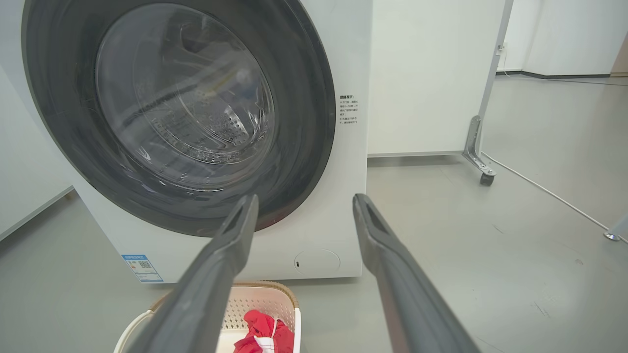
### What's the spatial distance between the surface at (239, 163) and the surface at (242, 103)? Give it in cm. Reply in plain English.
The direct distance between the surface at (239, 163) and the surface at (242, 103) works out to 11.1 cm.

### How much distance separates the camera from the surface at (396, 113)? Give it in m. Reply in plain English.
The depth of the surface at (396, 113) is 1.007 m.

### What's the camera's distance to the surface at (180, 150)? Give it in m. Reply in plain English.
The camera is separated from the surface at (180, 150) by 0.474 m.

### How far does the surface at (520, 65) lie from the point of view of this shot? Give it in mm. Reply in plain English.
Along the camera's viewing axis, the surface at (520, 65) is 2509 mm out.

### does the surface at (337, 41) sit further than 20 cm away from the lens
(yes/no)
yes

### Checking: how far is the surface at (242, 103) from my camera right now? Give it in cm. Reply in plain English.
The z-distance from the camera to the surface at (242, 103) is 43.7 cm.

